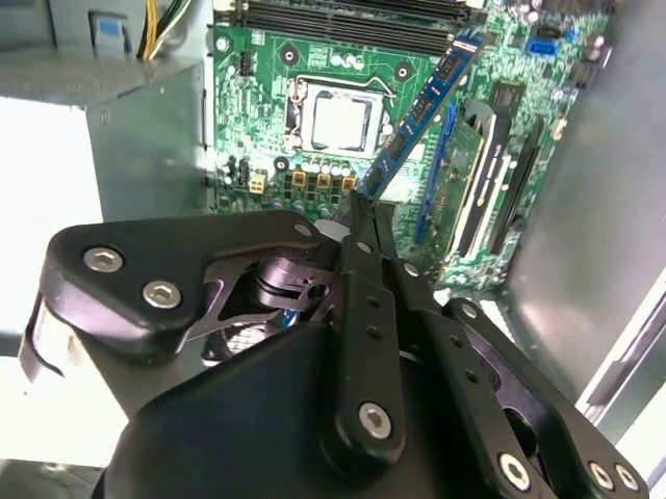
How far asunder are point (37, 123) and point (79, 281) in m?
0.117

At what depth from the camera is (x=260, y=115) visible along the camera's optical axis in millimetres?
287

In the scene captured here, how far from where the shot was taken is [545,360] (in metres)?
0.279

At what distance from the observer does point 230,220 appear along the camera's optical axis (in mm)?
104

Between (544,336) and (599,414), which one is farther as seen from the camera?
(544,336)

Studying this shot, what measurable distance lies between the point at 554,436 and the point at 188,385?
0.079 m

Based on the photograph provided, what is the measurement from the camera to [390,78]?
0.272 m

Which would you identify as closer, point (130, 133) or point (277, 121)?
point (130, 133)

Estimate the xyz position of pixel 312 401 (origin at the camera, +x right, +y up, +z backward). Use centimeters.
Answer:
(-0.3, -2.7, -7.1)

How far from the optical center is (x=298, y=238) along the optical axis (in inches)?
4.44

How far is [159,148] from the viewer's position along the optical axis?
22.2 cm

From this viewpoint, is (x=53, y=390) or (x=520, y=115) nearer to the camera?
(x=53, y=390)

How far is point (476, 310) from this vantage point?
12.6 centimetres

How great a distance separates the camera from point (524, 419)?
3.90 inches

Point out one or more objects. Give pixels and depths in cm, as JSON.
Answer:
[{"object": "processor socket", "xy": [339, 119], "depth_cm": 28.1}]

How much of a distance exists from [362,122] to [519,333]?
0.644 ft

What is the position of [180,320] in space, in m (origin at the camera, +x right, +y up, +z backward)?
(-0.026, -0.013, -0.071)
